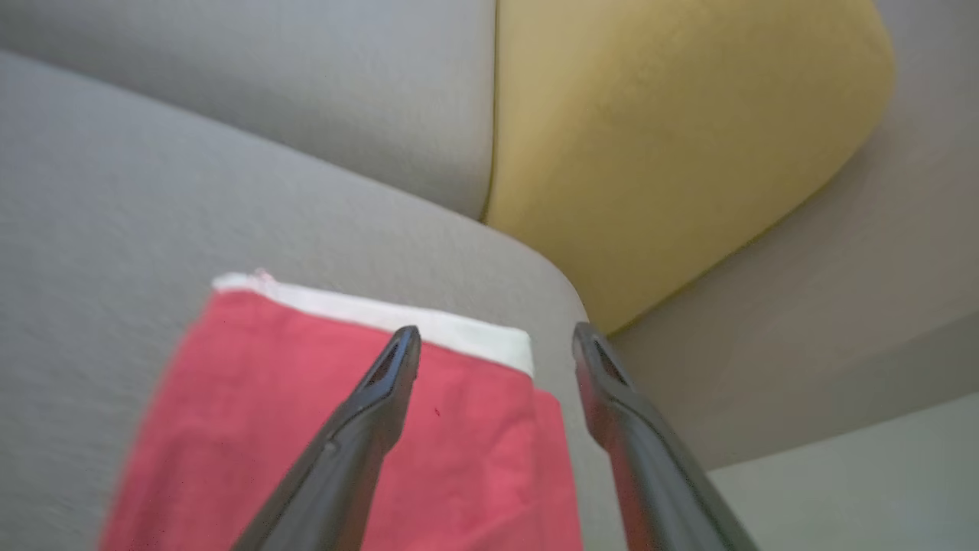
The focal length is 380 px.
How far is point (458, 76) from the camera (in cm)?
51.6
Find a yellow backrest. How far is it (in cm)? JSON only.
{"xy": [658, 138], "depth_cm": 37.4}
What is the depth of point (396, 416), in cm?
8.9
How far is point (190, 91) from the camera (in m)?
0.365
